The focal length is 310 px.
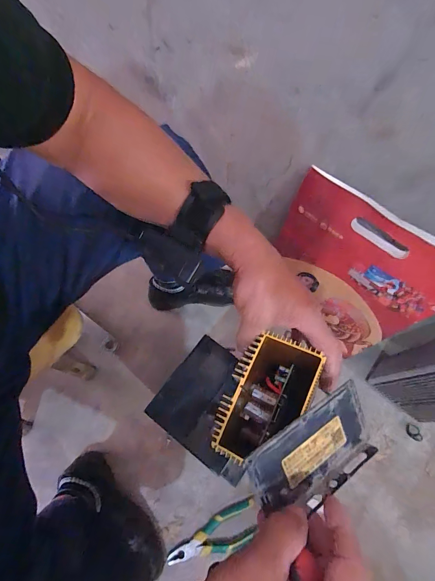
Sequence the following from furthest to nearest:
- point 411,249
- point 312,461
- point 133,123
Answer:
point 411,249 > point 133,123 > point 312,461

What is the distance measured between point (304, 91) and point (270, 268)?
232mm

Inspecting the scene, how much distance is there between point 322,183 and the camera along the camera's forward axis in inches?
17.57

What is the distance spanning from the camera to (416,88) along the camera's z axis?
0.306 m

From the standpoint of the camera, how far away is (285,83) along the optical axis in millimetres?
369

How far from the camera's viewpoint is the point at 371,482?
24.95 inches

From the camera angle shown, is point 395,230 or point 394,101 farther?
point 395,230

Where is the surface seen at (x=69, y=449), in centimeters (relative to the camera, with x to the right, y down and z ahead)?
(-32.4, 34.8, 66.0)

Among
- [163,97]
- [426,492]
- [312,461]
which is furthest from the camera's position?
[426,492]

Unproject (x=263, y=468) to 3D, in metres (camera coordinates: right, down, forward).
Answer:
(0.035, 0.134, 0.230)

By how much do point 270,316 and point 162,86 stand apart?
1.253ft

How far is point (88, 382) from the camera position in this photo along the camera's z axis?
727 mm

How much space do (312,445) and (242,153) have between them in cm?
40.9

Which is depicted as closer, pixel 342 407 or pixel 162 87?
pixel 342 407

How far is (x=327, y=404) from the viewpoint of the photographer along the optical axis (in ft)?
0.841

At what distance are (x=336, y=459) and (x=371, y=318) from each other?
37.5 cm

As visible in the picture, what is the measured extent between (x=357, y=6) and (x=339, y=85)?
0.068 m

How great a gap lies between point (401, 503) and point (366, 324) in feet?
1.265

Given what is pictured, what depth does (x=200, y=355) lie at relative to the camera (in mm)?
491

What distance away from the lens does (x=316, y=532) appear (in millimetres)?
228

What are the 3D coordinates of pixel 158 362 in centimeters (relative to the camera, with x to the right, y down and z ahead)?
(-14.3, 17.3, 73.2)

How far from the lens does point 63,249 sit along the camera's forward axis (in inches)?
15.87

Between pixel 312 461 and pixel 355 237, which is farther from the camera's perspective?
pixel 355 237
